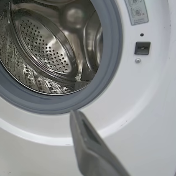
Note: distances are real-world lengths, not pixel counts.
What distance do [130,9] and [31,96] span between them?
296 millimetres

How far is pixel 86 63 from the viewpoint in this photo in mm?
826

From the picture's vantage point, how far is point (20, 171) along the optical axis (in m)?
0.604

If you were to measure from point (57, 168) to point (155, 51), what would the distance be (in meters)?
0.378

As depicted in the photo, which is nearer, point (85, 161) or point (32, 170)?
point (85, 161)

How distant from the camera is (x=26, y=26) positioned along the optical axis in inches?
31.64

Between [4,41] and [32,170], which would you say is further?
[4,41]

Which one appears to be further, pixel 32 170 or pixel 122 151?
pixel 32 170

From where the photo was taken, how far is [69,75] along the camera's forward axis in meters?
0.865

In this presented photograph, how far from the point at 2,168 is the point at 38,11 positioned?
22.92 inches

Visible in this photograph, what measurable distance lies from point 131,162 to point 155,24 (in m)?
0.289

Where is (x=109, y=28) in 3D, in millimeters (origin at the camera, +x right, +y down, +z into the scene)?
(34, -102, 389)

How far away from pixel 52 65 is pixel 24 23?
19.8cm

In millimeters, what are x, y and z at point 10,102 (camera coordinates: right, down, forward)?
(-198, 36, 512)

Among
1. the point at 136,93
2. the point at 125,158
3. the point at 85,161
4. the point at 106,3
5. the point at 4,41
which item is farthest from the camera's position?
the point at 4,41

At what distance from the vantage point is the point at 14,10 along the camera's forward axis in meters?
0.786

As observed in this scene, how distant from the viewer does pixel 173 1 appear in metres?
0.344

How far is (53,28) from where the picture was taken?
794mm

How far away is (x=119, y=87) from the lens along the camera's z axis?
1.442ft

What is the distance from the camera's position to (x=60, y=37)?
0.806 metres

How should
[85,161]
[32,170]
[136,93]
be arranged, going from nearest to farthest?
[85,161], [136,93], [32,170]

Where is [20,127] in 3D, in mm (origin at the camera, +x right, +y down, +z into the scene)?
(-181, 106, 537)

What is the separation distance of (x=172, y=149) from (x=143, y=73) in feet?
0.548
